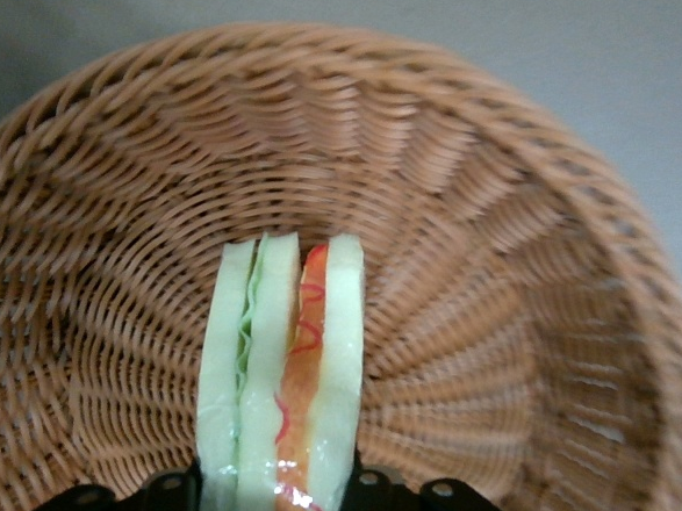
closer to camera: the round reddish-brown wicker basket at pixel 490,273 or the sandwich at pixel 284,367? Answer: the sandwich
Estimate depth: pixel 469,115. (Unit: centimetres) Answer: 14 cm
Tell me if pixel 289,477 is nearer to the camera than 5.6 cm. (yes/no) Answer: no
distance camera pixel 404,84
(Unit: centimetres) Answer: 14 cm
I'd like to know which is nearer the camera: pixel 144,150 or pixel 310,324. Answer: pixel 310,324
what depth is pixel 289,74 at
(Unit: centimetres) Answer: 15 cm
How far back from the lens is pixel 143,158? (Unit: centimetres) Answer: 17 cm
